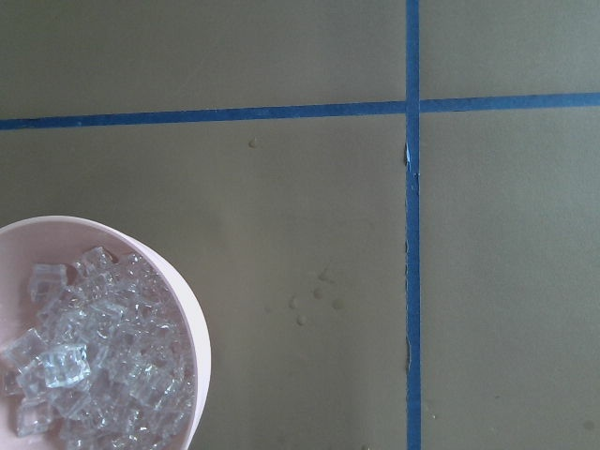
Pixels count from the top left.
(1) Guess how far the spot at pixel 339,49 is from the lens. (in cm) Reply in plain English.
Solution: The z-distance from the camera to the spot at pixel 339,49 is 35.6 centimeters.
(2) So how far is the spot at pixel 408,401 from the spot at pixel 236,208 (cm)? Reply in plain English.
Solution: The 3D distance between the spot at pixel 408,401 and the spot at pixel 236,208 comes to 20.4 centimeters.
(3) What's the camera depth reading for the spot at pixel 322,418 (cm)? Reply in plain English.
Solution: The estimated depth of the spot at pixel 322,418 from the camera is 34.2 centimeters.
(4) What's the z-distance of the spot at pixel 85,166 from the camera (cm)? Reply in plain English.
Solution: From the viewpoint of this photo, the spot at pixel 85,166 is 38.5 centimeters away.
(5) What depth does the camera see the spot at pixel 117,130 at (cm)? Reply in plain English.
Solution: Looking through the camera, the spot at pixel 117,130 is about 38.3 centimeters away.
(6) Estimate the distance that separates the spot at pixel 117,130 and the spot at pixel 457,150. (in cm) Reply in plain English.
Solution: The spot at pixel 117,130 and the spot at pixel 457,150 are 28.8 centimeters apart.
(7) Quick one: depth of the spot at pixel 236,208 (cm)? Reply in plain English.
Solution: The spot at pixel 236,208 is at a depth of 36.2 centimeters.
